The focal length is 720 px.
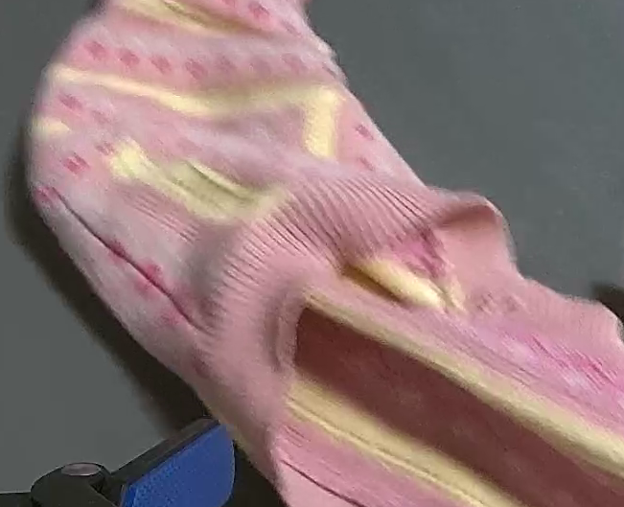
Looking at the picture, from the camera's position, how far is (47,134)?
255 millimetres

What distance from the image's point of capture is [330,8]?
37.6 centimetres

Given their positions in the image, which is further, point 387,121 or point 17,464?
point 387,121

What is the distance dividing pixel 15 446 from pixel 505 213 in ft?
0.701

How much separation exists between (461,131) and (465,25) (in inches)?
3.80

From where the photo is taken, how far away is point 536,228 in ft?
0.971

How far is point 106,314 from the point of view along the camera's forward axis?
0.787ft

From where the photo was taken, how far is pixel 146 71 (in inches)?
11.42

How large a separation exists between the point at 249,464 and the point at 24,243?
117 mm

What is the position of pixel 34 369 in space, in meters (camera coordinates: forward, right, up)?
(0.222, -0.092, -0.037)

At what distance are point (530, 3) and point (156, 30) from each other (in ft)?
0.797

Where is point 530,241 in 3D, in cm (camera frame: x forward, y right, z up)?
(29.0, 9.1, 0.5)

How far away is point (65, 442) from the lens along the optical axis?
0.684 ft

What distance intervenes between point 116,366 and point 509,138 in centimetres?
20.9

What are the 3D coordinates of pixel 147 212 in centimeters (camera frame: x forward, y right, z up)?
(23.1, -5.4, 1.3)

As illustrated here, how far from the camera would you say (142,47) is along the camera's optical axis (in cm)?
29.8

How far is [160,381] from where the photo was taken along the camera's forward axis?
227 millimetres

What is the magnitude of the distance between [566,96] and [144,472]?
0.323 metres

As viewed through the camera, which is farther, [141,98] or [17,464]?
[141,98]

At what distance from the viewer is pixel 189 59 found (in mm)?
295
